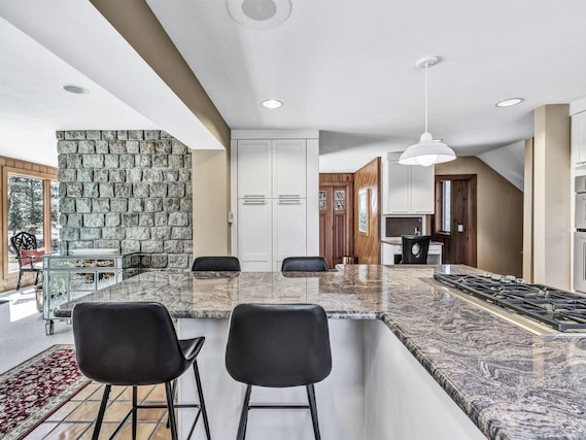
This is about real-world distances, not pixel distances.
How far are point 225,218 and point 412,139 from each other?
8.85 feet

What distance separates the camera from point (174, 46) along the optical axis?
6.08ft

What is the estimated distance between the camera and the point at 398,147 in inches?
186

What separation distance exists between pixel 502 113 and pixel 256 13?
2.83m

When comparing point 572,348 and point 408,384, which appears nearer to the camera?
point 572,348

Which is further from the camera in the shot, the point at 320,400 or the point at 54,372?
the point at 54,372

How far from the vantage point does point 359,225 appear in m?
6.60

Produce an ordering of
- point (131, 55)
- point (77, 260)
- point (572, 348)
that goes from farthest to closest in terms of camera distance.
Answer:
1. point (77, 260)
2. point (131, 55)
3. point (572, 348)

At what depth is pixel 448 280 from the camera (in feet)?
5.71

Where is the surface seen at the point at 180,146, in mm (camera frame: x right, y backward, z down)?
(-1337, -3702, -868)

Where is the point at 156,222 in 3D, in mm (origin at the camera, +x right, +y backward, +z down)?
(-1641, -3719, 25)

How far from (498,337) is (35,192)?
7.49 metres

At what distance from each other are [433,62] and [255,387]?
7.35 feet

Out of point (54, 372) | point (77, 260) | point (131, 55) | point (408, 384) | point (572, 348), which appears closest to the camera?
point (572, 348)

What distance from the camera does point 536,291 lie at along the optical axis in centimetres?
148

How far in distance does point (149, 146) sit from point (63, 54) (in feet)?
7.85

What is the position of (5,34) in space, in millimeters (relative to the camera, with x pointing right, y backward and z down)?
(-1662, -1781, -1071)

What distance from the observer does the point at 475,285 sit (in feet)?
5.18

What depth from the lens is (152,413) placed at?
199 centimetres

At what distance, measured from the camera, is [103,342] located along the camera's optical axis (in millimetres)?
1145

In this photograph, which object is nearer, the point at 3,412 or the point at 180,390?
the point at 180,390

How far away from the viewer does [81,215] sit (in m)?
3.70

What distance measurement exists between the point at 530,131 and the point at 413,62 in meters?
2.68
